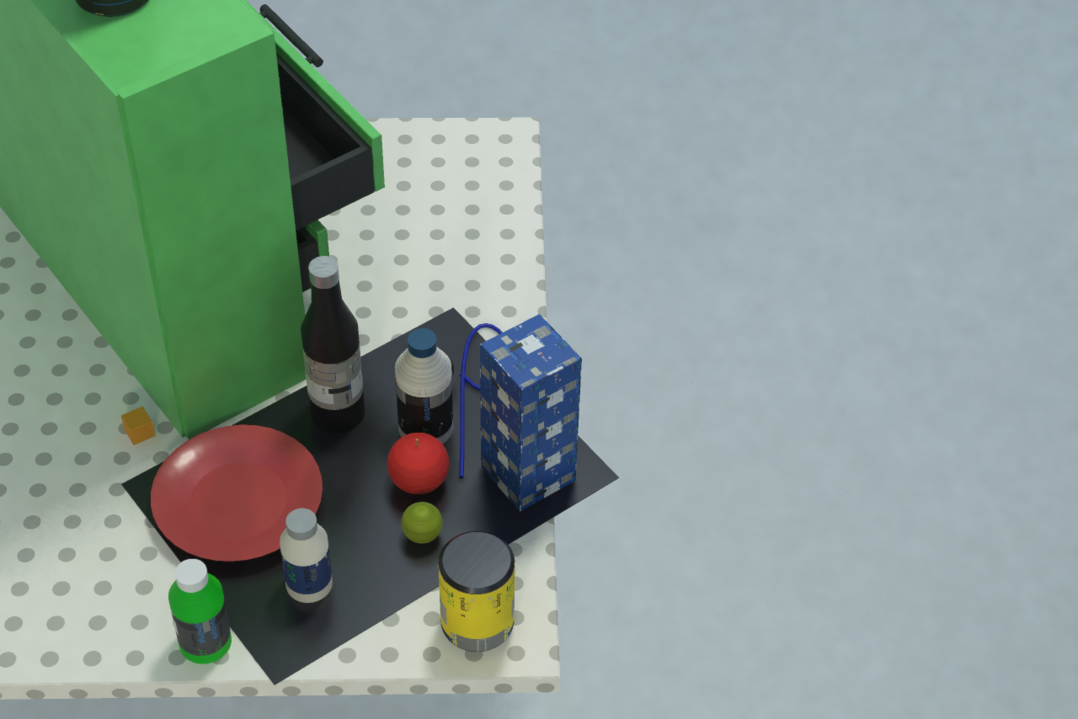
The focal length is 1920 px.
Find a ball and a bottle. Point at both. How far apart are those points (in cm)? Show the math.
Ball: at (422, 522), depth ≈ 196.9 cm
Bottle: at (199, 613), depth ≈ 183.7 cm
Offset across the image ≈ 21.9 cm
Depth offset = 196.9 − 183.7 = 13.2 cm
Distance = √(offset across the image² + depth offset²) = √(21.9² + 13.2²) = 25.6 cm
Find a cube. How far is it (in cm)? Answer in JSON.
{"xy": [138, 425], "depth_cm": 206.5}
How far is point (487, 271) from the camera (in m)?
2.259
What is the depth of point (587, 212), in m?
3.490
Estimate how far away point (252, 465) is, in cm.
205.8
